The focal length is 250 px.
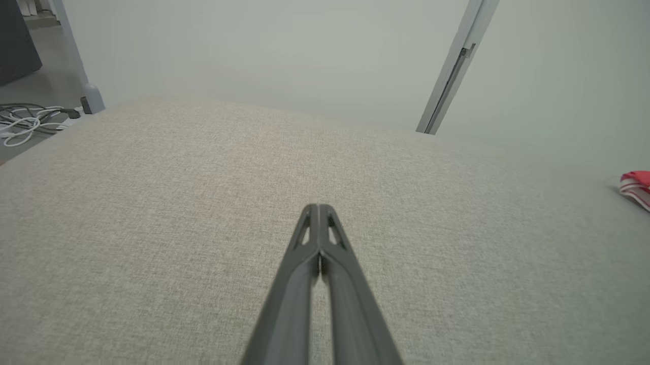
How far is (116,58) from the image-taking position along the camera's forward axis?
2.148 ft

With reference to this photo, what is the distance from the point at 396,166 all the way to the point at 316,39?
1.568 ft

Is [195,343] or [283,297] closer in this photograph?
[283,297]

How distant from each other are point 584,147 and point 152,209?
1128 mm

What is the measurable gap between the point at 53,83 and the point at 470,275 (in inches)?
75.11

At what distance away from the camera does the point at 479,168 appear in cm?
35.0

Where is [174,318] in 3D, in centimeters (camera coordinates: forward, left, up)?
(14.9, 9.2, -7.6)

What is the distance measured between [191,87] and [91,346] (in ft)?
2.400

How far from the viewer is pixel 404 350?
0.506 feet

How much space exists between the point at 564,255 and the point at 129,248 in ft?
1.258

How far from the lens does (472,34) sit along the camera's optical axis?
1.986 feet

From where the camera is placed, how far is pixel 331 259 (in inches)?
2.96

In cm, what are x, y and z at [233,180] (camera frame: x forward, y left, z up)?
(24.7, 9.1, 1.3)

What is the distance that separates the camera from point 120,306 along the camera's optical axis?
0.150 metres

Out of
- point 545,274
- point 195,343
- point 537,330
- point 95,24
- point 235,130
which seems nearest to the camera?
point 195,343

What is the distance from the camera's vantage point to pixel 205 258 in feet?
0.590

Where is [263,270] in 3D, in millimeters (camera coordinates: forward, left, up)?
(179, 44, -56)

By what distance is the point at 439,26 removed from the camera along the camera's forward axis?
1.939 ft

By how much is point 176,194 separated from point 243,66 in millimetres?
564

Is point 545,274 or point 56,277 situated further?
point 545,274

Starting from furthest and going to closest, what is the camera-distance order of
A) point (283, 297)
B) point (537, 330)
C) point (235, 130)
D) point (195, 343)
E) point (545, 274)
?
point (235, 130), point (545, 274), point (537, 330), point (195, 343), point (283, 297)

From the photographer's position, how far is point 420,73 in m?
0.659

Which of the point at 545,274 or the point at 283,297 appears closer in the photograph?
the point at 283,297
